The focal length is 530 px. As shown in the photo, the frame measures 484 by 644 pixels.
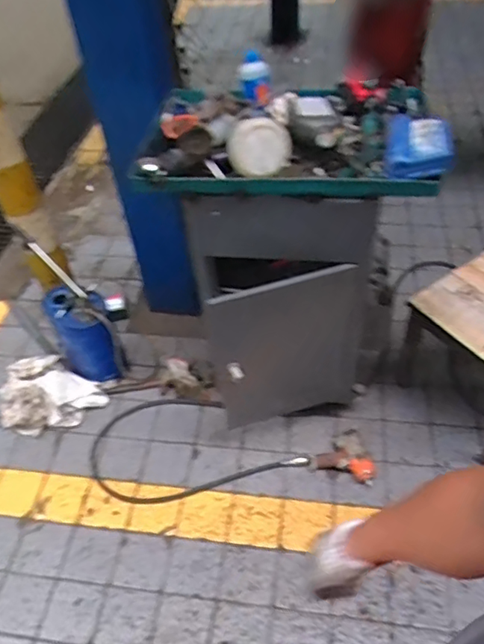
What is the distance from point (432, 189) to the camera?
1.106 m

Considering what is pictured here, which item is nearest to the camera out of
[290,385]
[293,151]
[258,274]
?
[293,151]

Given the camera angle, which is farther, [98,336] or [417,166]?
[98,336]

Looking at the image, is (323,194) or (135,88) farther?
(135,88)

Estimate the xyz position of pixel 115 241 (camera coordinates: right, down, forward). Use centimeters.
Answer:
(-59.9, -38.1, 252.7)

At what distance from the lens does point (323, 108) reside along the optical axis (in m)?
1.293

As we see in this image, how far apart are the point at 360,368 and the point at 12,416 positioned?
118.5 centimetres

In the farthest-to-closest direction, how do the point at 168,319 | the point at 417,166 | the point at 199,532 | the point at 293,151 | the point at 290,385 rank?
the point at 168,319, the point at 290,385, the point at 199,532, the point at 293,151, the point at 417,166

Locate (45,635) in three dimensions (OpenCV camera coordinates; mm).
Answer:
(-513, 821, 1389)

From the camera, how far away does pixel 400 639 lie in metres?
1.334

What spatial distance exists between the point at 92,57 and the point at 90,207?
1.414 metres

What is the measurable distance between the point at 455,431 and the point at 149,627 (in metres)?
1.085

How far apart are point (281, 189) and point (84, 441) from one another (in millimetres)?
1122

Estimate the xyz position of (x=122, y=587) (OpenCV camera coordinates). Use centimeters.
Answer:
(-33.2, 73.7, 147.3)

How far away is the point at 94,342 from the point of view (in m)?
1.837

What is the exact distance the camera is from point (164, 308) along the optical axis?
7.146ft

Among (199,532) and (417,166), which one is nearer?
(417,166)

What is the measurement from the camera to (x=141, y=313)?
2.182 meters

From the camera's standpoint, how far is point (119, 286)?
2166 mm

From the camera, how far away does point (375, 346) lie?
1.719 meters

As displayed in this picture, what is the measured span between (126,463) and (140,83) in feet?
3.832

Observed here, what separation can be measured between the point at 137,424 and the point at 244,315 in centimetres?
57.5

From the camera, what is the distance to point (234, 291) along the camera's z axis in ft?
4.756
